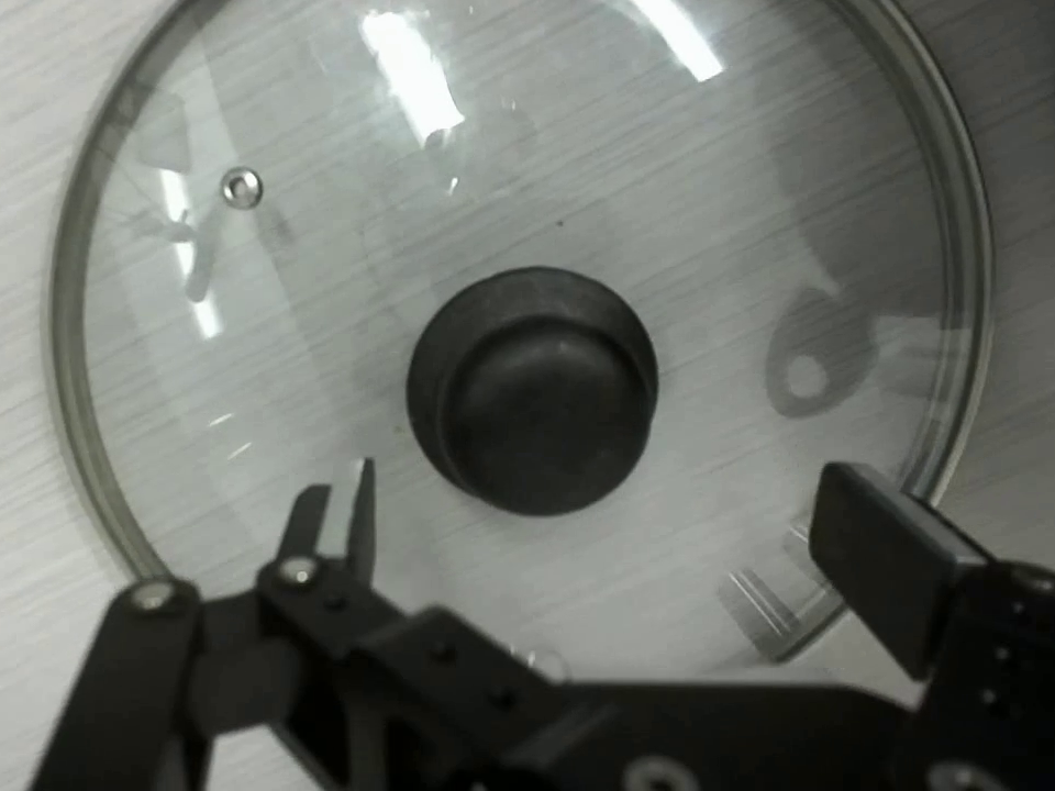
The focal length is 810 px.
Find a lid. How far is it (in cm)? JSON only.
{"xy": [543, 251], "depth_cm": 22.8}
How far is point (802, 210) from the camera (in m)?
0.224
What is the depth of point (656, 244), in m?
0.227
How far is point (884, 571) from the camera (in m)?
0.138
